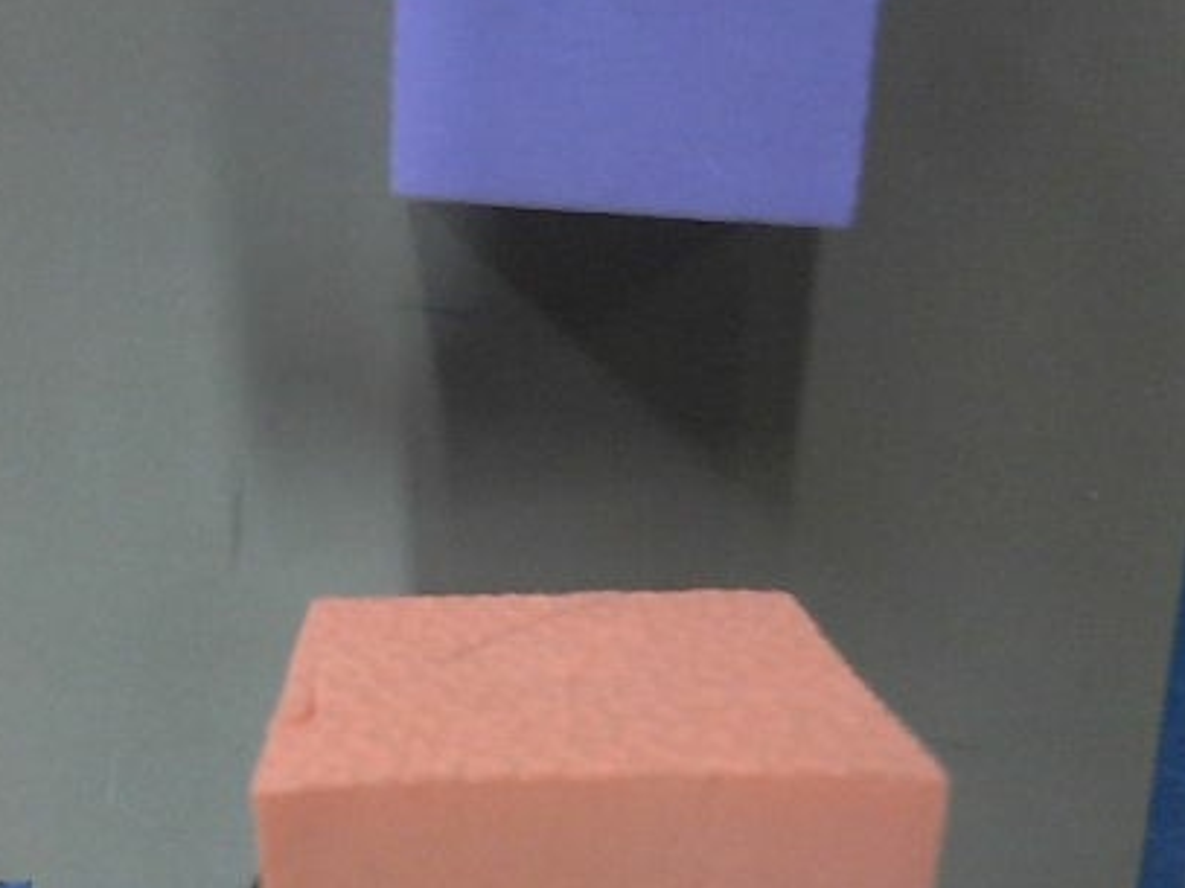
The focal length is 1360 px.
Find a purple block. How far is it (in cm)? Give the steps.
Position in the image: (624, 39)
Opposite edges: (398, 35), (872, 49)
Apparent span = sqrt((872 - 398)^2 + (49 - 35)^2) = 474 px
Real span: about 5.8 cm
Depth = focal length * real span / apparent span = 1360 * 5.8 / 474 = 16.6 cm
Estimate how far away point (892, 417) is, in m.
0.245
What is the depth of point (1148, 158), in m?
0.233
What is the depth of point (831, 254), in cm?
23.7
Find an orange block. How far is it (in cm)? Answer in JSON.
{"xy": [598, 848], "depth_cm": 11.9}
